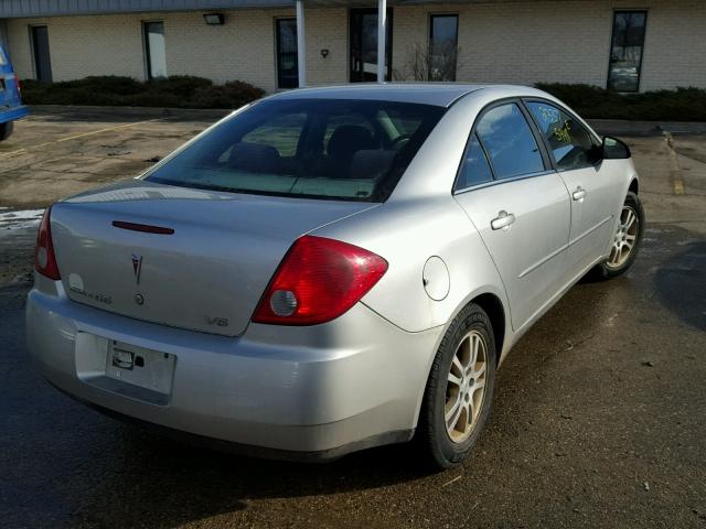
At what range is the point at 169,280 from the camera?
7.77ft

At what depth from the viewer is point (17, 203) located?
8531 millimetres

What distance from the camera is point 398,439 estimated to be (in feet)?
8.19

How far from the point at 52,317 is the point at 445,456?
1641 millimetres

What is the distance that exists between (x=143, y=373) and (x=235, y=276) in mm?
508

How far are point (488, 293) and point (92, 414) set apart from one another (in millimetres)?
1990

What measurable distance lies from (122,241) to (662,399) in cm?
274

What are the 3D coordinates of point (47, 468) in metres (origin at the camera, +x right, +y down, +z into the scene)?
(-1.29, 0.86, 2.86)

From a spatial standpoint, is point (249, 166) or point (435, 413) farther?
point (249, 166)

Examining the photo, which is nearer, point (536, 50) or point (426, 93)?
point (426, 93)

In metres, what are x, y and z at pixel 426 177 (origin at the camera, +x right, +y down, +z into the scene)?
(0.30, -0.36, 2.79)

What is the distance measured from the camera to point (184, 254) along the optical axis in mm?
2338

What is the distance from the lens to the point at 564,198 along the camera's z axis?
3.78 meters

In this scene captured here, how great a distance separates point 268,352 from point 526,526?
3.87 ft

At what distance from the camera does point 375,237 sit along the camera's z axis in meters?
2.37

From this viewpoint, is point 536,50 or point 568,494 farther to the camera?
point 536,50

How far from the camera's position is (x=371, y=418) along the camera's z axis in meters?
2.35

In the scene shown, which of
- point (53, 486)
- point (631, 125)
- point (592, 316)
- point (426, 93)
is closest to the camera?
point (53, 486)

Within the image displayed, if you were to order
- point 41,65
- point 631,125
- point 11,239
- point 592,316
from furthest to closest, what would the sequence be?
point 41,65 → point 631,125 → point 11,239 → point 592,316

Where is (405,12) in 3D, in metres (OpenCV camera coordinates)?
(1.53, -7.37, 19.84)

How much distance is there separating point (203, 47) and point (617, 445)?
2232 centimetres

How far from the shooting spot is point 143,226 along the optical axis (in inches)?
96.7

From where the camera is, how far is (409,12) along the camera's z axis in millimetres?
19812
